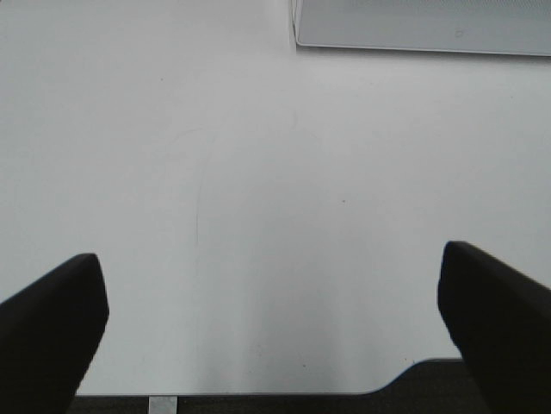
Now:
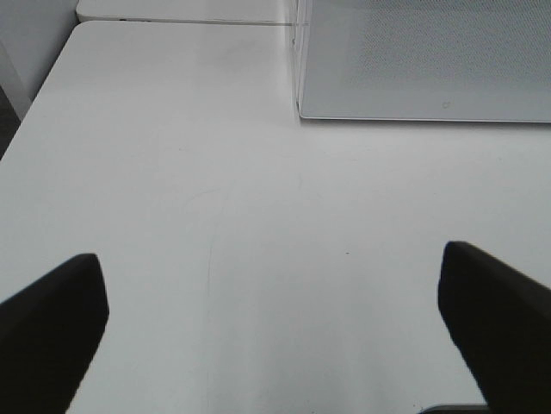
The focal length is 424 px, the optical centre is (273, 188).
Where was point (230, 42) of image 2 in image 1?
out of view
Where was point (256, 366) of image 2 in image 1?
[246, 319]
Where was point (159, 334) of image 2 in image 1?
[143, 285]
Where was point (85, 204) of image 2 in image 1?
[57, 142]
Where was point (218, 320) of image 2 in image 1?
[205, 271]
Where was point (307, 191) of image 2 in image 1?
[302, 131]
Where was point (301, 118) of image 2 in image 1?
[298, 45]
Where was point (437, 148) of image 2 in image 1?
[446, 83]
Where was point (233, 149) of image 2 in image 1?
[221, 80]
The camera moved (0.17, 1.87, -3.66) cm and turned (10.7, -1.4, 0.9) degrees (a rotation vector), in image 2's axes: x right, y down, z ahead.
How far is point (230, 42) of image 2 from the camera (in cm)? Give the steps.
In image 1: out of view, so can't triangulate
Estimated depth ≈ 66.6 cm
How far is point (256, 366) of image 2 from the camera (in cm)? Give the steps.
In image 1: (246, 319)
Lens distortion: small
With the camera's turn undone = (246, 319) rotated by (-10.7, 1.4, -0.9) degrees = (258, 412)
Disparity in y = 412 − 366 = 46 px
Pixels from centre = 412 − 188 = 224 px
Depth = (focal length × move down − pixels from centre × move ahead) ÷ disparity = (424 × 1.87 − 224 × (-3.66)) ÷ 46 = (792.88 − (-819.84)) ÷ 46 = 1612.72 ÷ 46 = 35.1 cm
